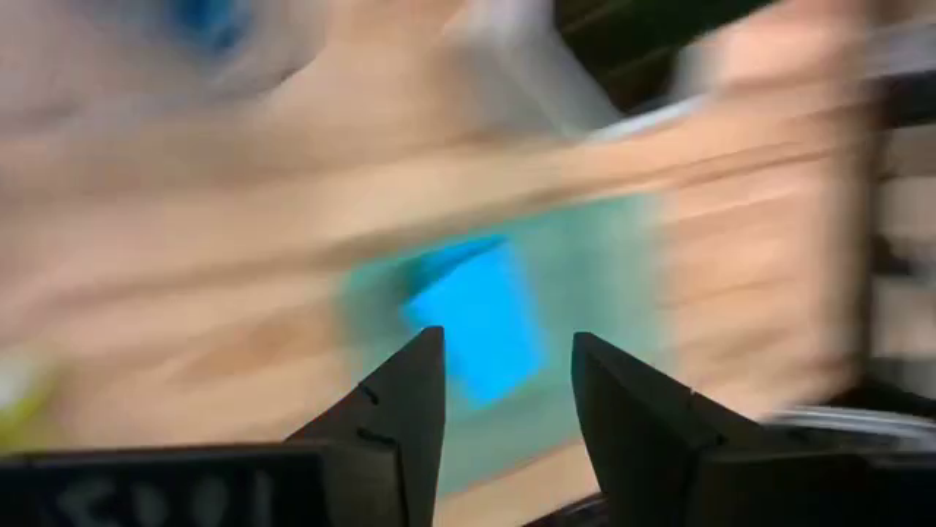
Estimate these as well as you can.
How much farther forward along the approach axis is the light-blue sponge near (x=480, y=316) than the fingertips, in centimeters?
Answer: 22.2
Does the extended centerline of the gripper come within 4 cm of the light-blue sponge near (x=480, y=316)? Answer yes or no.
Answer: no
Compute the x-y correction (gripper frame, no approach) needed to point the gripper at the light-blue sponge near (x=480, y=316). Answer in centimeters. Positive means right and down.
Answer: [-0.5, 9.9]
